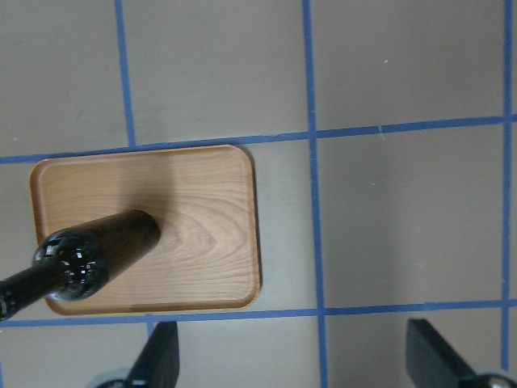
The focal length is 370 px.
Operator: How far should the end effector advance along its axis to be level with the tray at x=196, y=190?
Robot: 13.7 in.
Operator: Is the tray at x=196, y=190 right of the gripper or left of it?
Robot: The answer is left.
